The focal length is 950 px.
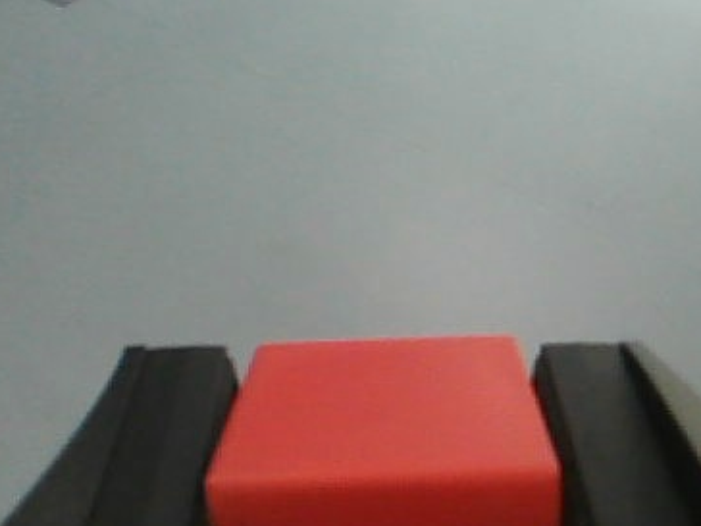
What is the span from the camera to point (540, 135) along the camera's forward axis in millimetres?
1576

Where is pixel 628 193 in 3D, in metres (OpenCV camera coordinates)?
(0.439, -0.109, 1.489)

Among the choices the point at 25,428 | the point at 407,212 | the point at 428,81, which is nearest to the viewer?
the point at 25,428

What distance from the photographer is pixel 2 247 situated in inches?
56.78

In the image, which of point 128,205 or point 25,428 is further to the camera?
point 128,205

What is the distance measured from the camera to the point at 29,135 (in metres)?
1.602

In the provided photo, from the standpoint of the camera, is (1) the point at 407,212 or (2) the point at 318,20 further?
(2) the point at 318,20

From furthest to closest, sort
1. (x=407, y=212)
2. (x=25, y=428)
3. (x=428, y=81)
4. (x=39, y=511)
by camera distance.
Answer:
(x=428, y=81), (x=407, y=212), (x=25, y=428), (x=39, y=511)

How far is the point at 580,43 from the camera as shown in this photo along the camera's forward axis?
5.713ft

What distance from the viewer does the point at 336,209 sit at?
1480mm

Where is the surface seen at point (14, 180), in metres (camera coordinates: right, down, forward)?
(-0.535, -0.134, 1.535)

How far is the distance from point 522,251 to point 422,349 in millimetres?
1315

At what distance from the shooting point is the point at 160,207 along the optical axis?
4.891ft

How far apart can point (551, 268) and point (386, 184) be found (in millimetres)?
296

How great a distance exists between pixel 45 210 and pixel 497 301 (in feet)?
2.313

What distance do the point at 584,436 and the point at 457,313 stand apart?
124.8 centimetres

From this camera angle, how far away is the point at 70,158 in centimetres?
156.5

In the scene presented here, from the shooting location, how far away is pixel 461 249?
142.2 cm

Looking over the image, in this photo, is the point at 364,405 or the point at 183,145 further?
the point at 183,145

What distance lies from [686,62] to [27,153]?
1163 mm

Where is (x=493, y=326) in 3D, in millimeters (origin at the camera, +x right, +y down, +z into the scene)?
(198, 87, 1325)

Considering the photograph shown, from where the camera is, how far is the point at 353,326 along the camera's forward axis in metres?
1.334
